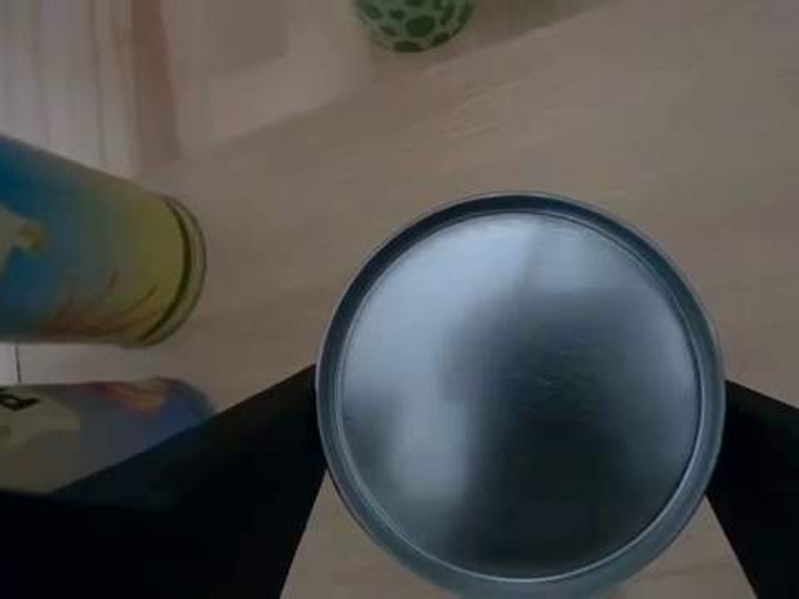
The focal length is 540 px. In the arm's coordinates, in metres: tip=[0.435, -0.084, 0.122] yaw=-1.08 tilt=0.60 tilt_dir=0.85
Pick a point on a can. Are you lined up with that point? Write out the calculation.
Can: pixel (520, 391)
Spot straight below the gripper: (519, 398)
Gap right in the image ≈ 0.002 m
Gap up in the image ≈ 0.000 m
Image right, in the arm's axes = (cos(yaw), sin(yaw)) = (cos(-1.08), sin(-1.08)) = (0.471, -0.882)
Image up, in the arm's axes = (-sin(yaw), cos(yaw)) = (0.882, 0.471)
Move = gap right × image right + gap up × image up = 0.002 × (0.471, -0.882) + 0.000 × (0.882, 0.471) = (0.001, -0.002) m
Target = tip + move = (0.435, -0.084) + (0.001, -0.002) = (0.436, -0.086) m
Distance to move = √(0.001² + (-0.002)²) = 0.002 m
Lined up (within 0.02 m)? 0.002 < 0.02, so yes
